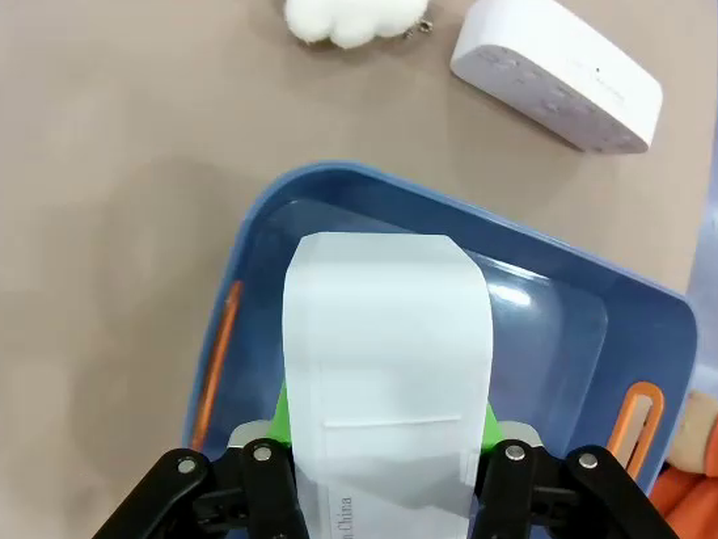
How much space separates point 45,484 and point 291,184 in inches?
9.93

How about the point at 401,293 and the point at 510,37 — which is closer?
the point at 401,293

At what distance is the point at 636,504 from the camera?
79 mm

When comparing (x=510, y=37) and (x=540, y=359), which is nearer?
(x=510, y=37)

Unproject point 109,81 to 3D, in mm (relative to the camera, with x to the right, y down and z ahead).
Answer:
(-144, -108, 234)

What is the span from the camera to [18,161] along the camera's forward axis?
0.732 feet

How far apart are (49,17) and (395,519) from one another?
1.031 feet

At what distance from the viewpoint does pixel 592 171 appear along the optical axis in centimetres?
31.7

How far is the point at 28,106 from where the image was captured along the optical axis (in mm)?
221

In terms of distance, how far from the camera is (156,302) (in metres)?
0.251

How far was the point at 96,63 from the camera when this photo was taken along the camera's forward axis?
23.0cm

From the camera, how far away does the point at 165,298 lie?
0.252m

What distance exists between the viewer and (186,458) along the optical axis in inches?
3.81

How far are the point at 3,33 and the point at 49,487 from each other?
0.290 meters

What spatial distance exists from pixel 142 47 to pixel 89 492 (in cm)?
27.4

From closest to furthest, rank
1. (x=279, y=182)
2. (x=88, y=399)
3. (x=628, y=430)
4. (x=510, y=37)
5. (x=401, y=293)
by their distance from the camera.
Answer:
(x=401, y=293), (x=279, y=182), (x=510, y=37), (x=88, y=399), (x=628, y=430)

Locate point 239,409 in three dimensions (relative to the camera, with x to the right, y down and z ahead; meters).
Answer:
(-0.069, 0.080, 0.260)

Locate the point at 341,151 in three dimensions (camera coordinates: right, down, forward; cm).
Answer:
(-1.0, -6.9, 27.1)

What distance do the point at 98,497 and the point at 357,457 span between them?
245 mm

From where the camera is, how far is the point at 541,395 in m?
0.311

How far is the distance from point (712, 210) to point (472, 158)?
1.885 meters

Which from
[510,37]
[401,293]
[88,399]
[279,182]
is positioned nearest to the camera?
[401,293]
